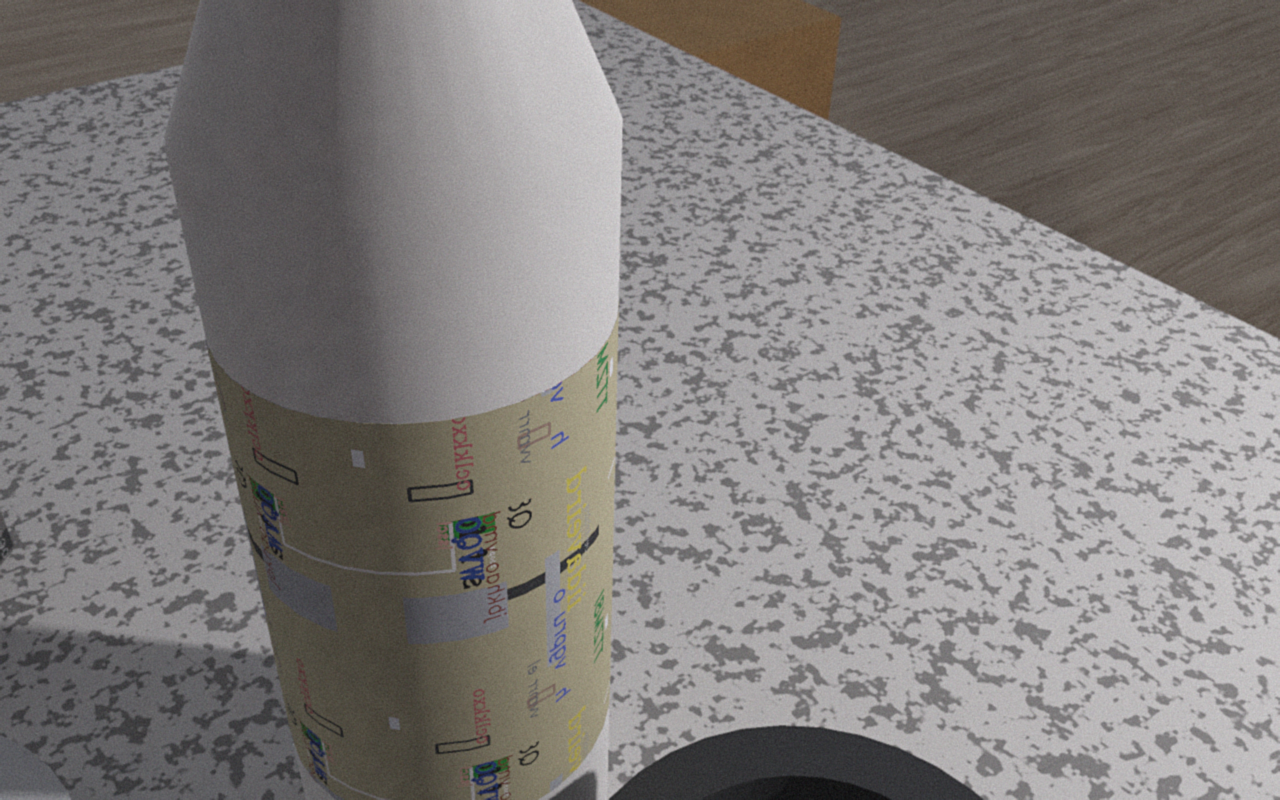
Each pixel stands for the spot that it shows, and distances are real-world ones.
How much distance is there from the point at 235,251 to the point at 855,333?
0.347 metres

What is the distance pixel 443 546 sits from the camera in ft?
0.711

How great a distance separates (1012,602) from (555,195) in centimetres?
24.9

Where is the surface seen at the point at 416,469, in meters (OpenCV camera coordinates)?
(-0.037, 0.012, 0.205)

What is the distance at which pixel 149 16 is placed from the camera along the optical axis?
328.8cm

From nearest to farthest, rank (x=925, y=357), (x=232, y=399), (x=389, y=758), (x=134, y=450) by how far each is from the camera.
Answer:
(x=232, y=399), (x=389, y=758), (x=134, y=450), (x=925, y=357)

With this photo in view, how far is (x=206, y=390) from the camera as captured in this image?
0.456 metres

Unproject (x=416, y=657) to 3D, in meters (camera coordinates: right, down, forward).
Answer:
(-0.042, 0.049, 0.233)

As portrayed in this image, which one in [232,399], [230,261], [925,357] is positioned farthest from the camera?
[925,357]

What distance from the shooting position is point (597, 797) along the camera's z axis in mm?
299

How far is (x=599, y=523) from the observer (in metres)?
0.244

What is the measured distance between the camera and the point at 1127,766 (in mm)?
332

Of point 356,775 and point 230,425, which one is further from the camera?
point 356,775

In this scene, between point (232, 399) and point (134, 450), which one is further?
point (134, 450)

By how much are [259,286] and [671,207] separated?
1.341 ft

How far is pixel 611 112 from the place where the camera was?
20.4 centimetres

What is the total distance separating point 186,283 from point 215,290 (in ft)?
1.125

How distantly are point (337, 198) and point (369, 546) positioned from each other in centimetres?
6.7

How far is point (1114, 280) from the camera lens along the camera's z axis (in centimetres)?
54.1

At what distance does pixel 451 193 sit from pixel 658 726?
0.661 ft

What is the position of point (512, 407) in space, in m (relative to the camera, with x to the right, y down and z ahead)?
(-0.021, 0.001, 0.205)

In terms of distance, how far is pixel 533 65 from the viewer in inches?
7.24
